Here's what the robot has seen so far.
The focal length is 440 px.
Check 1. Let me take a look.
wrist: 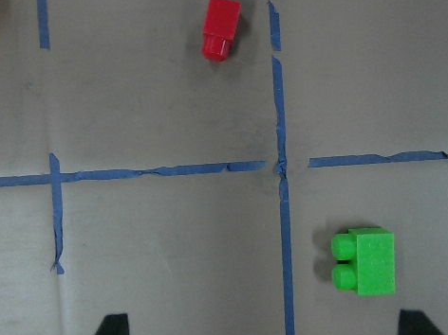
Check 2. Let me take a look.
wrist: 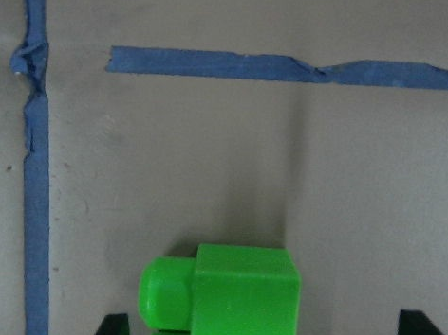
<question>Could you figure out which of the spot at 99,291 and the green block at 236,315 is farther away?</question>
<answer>the spot at 99,291</answer>
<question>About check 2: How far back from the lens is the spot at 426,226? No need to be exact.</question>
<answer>19 cm</answer>
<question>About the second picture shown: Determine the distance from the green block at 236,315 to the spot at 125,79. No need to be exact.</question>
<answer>10 cm</answer>
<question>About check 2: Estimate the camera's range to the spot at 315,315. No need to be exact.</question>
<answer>19 cm</answer>
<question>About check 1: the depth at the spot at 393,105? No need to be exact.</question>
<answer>46 cm</answer>
